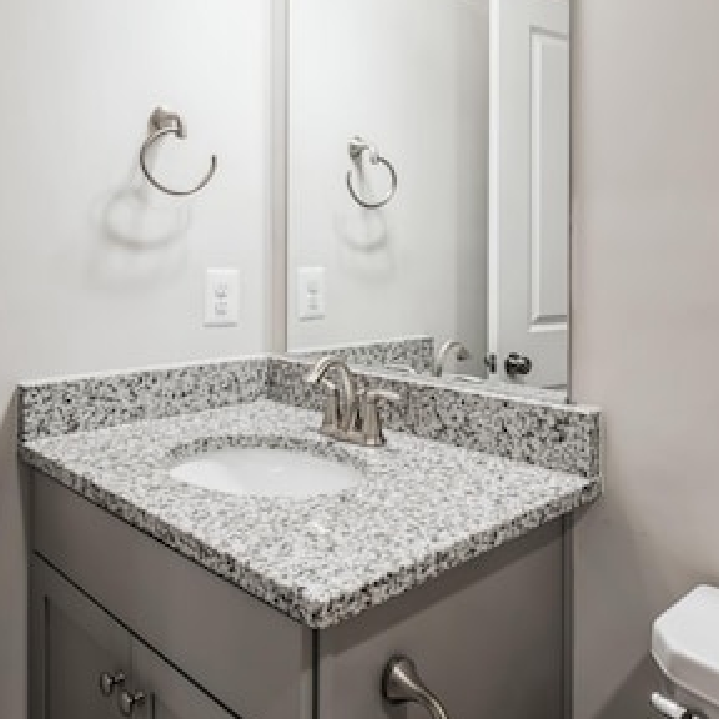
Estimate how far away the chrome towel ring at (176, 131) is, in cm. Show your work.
Endpoints: (150, 114), (211, 182)
Physical size ~ 18.0 cm
Size in the image = sqrt((211 - 150)**2 + (182 - 114)**2) = 91 px
Focal length ~ 710 px
Depth = focal length * physical size / size in the image = 710 * 18.0 / 91 = 140.4 cm
